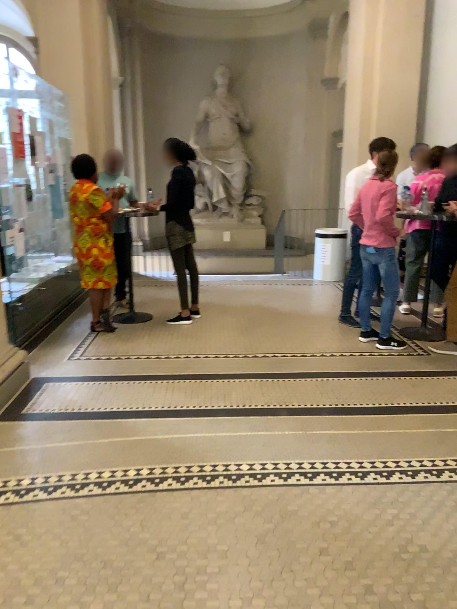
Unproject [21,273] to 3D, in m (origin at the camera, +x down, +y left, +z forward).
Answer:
(-0.25, 1.80, 4.38)

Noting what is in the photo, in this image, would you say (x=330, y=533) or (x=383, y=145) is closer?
(x=330, y=533)

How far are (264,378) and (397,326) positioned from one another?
73.5 inches

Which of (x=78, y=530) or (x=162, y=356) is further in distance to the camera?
(x=162, y=356)

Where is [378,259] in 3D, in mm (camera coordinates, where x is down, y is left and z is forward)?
(-369, -1266, 4305)

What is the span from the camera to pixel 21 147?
174 inches

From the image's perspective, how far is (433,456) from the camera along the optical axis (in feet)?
8.53

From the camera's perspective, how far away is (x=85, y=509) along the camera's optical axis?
7.34 ft

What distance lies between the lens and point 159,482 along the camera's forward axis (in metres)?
2.43

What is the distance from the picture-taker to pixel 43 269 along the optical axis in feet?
15.5

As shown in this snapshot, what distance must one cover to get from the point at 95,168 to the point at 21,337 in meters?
1.61

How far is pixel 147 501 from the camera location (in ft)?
7.52

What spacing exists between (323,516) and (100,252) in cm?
313

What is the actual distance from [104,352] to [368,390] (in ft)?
7.11

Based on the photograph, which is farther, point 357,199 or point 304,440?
point 357,199

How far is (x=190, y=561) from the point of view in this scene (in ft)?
6.34

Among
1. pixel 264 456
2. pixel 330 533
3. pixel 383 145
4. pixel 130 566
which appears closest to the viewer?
pixel 130 566

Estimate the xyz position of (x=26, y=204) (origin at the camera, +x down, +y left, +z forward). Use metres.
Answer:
(-0.87, 1.81, 4.51)

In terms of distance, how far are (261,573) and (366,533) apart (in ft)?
1.63

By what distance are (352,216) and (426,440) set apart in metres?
2.22

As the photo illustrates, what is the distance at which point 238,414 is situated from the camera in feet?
10.2

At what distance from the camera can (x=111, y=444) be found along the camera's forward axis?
2758 millimetres

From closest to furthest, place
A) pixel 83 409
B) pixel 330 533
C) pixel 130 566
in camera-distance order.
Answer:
pixel 130 566, pixel 330 533, pixel 83 409
